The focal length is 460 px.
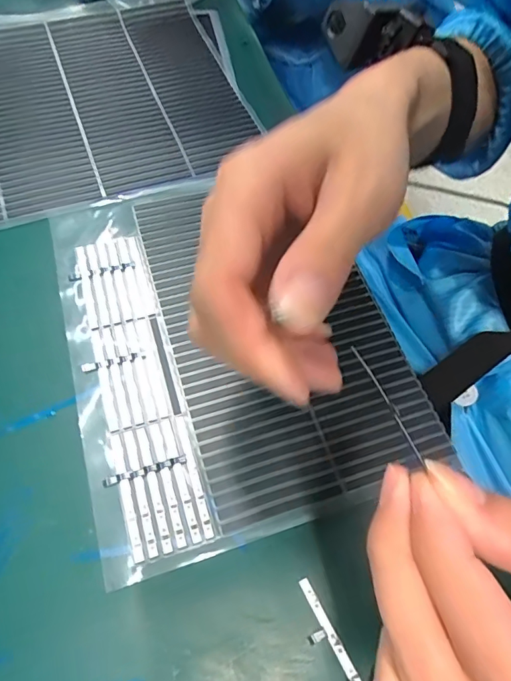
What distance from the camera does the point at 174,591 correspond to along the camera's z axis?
203mm

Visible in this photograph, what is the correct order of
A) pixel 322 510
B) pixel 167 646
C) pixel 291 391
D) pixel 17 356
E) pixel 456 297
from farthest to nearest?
pixel 456 297
pixel 17 356
pixel 322 510
pixel 167 646
pixel 291 391

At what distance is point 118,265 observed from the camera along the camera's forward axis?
0.285 meters

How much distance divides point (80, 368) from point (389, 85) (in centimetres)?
20.5

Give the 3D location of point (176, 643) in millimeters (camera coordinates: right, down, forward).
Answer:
(-33, 127, 194)

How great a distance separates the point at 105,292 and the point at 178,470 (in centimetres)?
11.7

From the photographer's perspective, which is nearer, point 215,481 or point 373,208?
point 373,208

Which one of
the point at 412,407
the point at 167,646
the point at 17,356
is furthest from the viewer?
the point at 412,407

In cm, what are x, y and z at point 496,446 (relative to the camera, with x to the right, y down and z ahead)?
(19.1, 8.4, 36.6)

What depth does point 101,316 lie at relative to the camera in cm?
26.8

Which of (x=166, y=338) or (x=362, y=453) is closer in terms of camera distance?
(x=362, y=453)

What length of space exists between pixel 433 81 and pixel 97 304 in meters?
0.219

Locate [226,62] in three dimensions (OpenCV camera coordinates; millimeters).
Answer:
(-25, -236, 392)

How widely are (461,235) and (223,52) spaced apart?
0.269 meters

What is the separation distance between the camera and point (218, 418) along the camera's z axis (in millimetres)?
241

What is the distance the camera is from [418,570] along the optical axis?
0.119m

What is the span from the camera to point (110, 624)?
0.195 metres

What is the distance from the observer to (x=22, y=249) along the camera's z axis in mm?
287

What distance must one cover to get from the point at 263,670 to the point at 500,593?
12.4cm

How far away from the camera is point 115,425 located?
0.774ft

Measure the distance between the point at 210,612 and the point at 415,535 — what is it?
0.119m

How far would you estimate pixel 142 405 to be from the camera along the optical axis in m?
0.242
